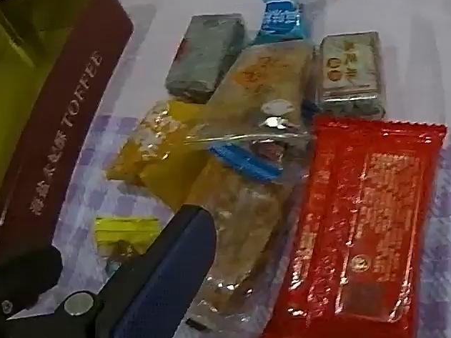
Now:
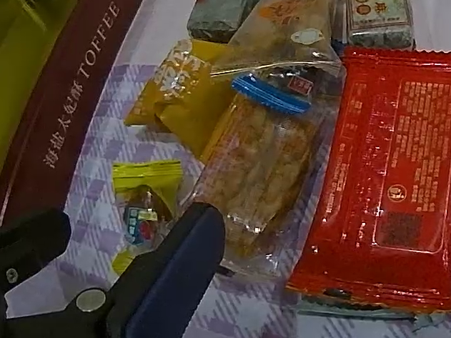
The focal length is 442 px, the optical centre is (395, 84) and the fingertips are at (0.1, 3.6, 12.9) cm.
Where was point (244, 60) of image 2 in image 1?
[217, 127]
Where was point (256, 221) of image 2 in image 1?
[230, 281]
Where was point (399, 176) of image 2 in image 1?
[362, 247]
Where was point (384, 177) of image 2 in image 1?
[348, 247]
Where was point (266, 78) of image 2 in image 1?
[240, 143]
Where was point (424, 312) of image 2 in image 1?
out of view
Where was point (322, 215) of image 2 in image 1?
[290, 281]
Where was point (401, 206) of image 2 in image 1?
[364, 276]
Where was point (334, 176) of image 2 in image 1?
[301, 244]
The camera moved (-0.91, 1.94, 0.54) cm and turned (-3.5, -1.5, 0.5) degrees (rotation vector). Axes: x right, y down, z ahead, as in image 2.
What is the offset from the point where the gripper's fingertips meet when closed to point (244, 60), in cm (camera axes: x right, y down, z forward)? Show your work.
Match in image 1: (217, 127)
Lens distortion: too large to triangulate
Depth by eye ≈ 17.8 cm
Right of the camera ≈ -6.4 cm
Down from the camera ≈ -1.0 cm
From the fingertips = (right, down, depth) − fingertips = (-6.4, -1.0, 17.8) − (0.1, 3.6, 12.9) = (-6.5, -4.6, 4.9) cm
Between the fingers? no
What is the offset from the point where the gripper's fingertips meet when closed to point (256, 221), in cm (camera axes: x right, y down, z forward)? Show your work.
Match in image 1: (230, 281)
Lens distortion: too large to triangulate
Depth by eye ≈ 16.5 cm
Right of the camera ≈ -5.6 cm
Down from the camera ≈ 5.5 cm
From the fingertips = (right, down, depth) − fingertips = (-5.6, 5.5, 16.5) − (0.1, 3.6, 12.9) = (-5.7, 1.9, 3.6) cm
Between the fingers? no
